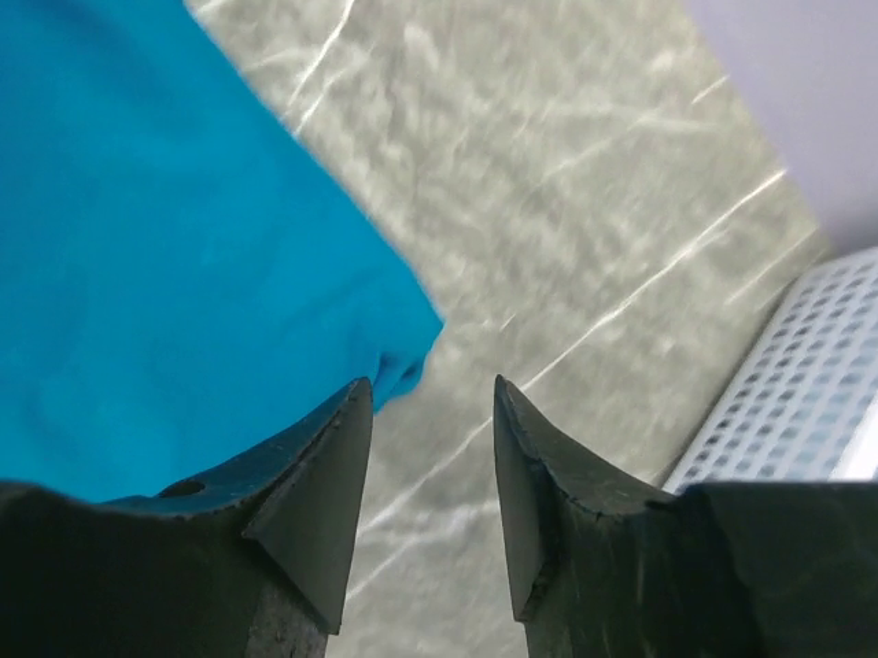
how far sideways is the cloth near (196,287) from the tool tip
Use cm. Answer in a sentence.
The side-to-side move that centers the gripper on the cloth near (196,287) is 8.2 cm left.

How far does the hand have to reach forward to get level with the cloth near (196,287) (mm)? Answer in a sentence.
Depth-wise, along the approach, the cloth near (196,287) lies in front of the fingers by 46 mm.

